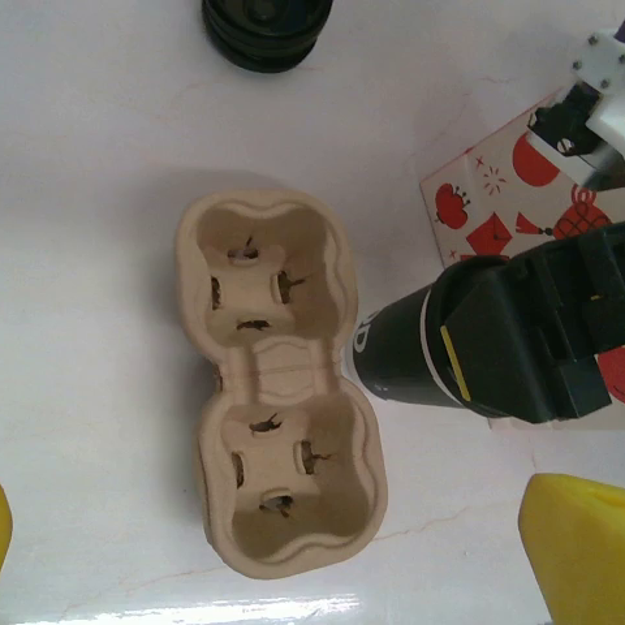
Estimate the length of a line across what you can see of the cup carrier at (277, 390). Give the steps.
True size ~ 20.7 cm
Edge pixels: (248, 191), (305, 570)
Apparent size = sqrt((305 - 248)**2 + (570 - 191)**2) = 383 px
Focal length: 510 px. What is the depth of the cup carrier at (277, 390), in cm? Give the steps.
Depth = focal length * true size / apparent size = 510 * 20.7 / 383 = 27.6 cm
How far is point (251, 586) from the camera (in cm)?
30.8
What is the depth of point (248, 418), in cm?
29.9
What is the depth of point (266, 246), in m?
0.331
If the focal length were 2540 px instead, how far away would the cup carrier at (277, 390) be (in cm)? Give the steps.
Depth = focal length * true size / apparent size = 2540 * 20.7 / 383 = 137.3 cm
